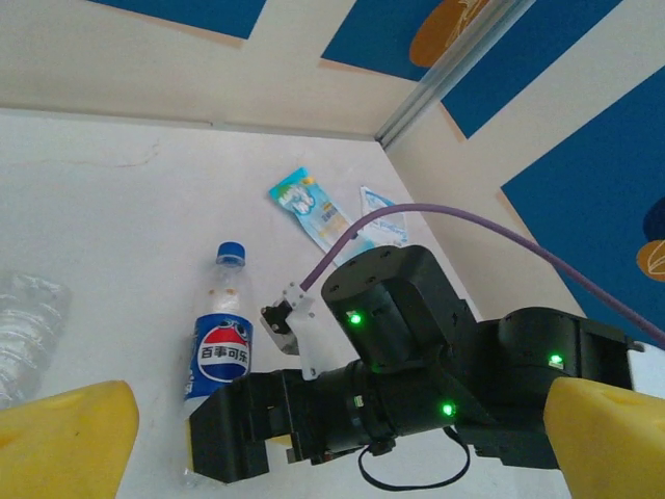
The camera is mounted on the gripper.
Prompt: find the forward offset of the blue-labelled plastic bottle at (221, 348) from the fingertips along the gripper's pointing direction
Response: Looks like 219 millimetres.

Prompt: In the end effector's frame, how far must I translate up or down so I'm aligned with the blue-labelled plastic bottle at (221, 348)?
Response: The gripper should go 166 millimetres down.

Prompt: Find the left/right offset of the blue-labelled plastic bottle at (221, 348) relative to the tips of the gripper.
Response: 102 millimetres to the left.

